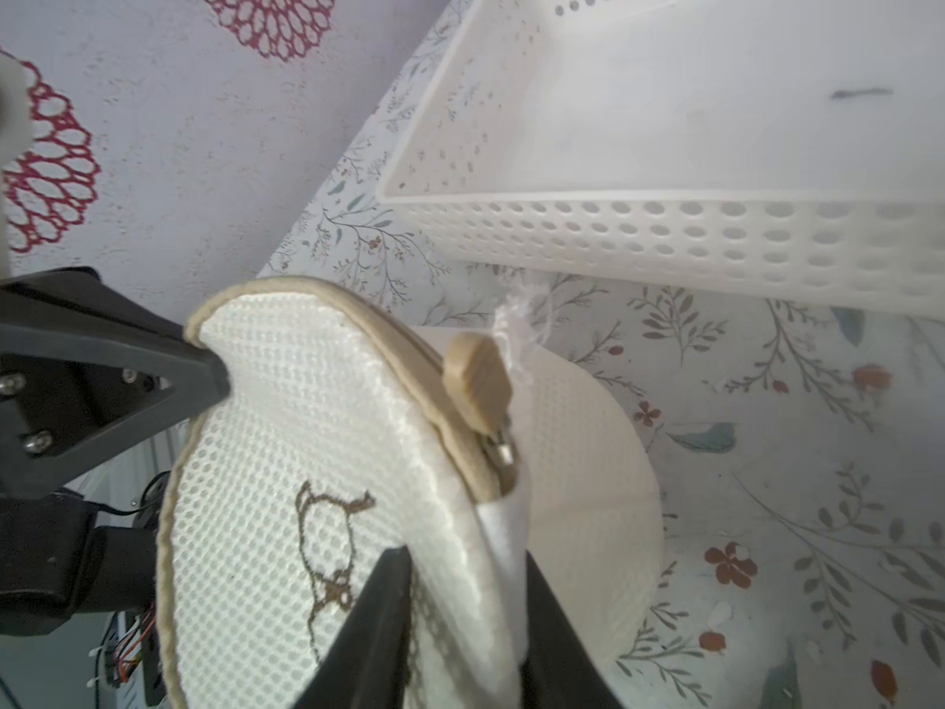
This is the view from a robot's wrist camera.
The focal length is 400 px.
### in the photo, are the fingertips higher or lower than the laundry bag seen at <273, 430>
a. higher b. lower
b. lower

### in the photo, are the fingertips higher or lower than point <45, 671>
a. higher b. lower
a. higher

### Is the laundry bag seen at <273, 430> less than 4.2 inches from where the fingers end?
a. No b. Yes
b. Yes

